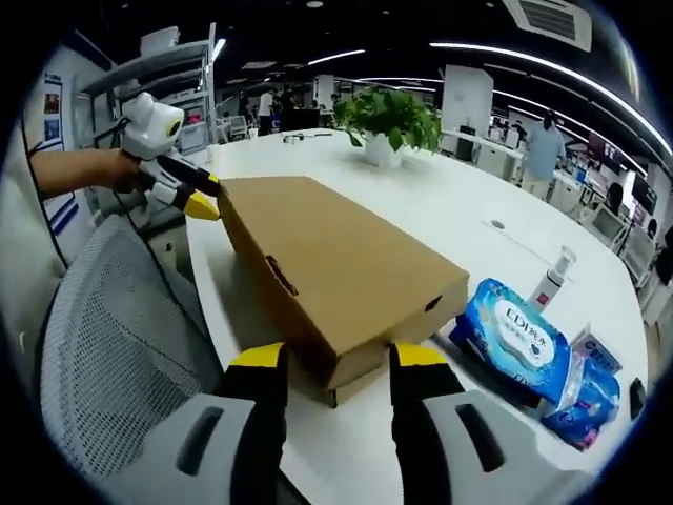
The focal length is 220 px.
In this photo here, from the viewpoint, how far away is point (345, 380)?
0.348 ft

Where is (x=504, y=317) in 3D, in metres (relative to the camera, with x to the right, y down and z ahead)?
(0.190, 0.079, 0.191)

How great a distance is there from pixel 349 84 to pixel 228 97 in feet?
12.216

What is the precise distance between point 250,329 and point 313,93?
275.97 inches

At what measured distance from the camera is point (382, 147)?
2.228 feet

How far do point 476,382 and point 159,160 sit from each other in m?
0.477

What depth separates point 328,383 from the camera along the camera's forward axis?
0.100 meters

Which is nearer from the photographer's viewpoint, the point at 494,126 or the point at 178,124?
the point at 178,124

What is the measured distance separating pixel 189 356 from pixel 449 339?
0.296m

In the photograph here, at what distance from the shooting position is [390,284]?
0.425 feet

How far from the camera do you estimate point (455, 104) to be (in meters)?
4.045

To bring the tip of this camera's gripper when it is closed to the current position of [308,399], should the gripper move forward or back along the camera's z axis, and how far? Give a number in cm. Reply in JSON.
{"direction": "forward", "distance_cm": 4.4}

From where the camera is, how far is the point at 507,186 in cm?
71.8

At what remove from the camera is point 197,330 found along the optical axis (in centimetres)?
22.3

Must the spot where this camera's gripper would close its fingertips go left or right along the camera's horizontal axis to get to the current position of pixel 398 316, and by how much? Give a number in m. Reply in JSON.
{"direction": "right", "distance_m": 0.020}

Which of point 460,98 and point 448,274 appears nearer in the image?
point 448,274

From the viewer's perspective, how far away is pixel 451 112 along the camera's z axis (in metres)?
4.196

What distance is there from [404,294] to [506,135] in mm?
5776

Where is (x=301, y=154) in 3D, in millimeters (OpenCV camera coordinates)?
(-158, -407, 889)

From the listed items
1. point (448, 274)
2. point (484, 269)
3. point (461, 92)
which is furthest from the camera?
point (461, 92)

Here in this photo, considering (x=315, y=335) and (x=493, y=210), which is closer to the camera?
(x=315, y=335)

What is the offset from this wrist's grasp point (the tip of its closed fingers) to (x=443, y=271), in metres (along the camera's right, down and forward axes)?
(0.062, -0.039, 0.013)

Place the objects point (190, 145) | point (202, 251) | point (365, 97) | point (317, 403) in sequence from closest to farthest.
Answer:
point (317, 403)
point (202, 251)
point (365, 97)
point (190, 145)

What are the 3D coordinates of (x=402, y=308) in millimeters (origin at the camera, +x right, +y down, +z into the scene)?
(35, 33, 115)

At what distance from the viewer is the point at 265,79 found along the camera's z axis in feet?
16.490

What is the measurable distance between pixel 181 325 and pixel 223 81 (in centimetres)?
748.9

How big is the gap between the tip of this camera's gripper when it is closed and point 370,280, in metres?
0.037
